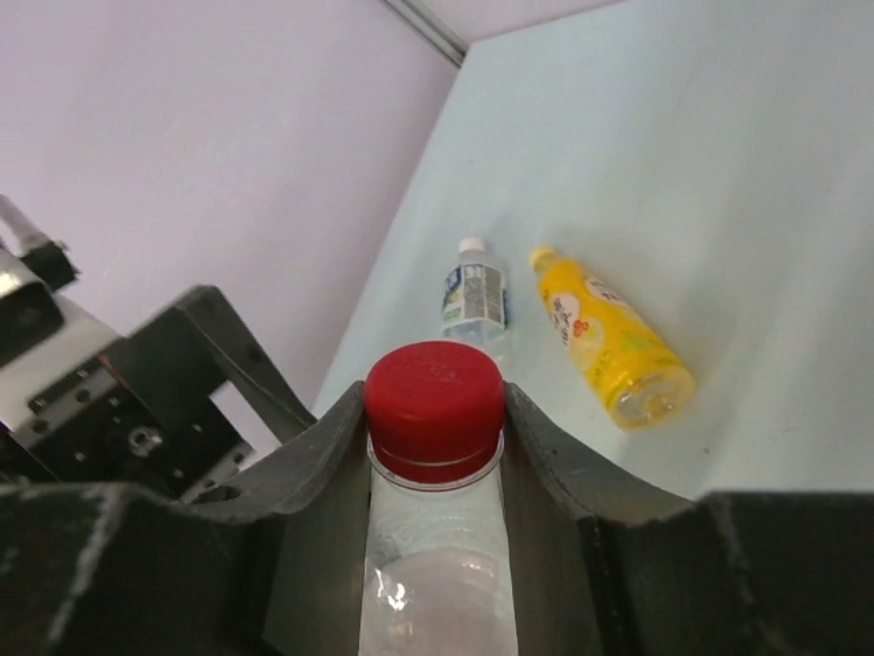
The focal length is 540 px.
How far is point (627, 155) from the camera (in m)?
0.553
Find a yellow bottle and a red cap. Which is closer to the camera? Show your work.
Yellow bottle: at (635, 375), depth ≈ 39.2 cm
Red cap: at (434, 392), depth ≈ 12.3 cm
Depths: 12.3 < 39.2
Answer: red cap
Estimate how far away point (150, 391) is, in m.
0.259
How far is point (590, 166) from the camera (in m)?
0.586
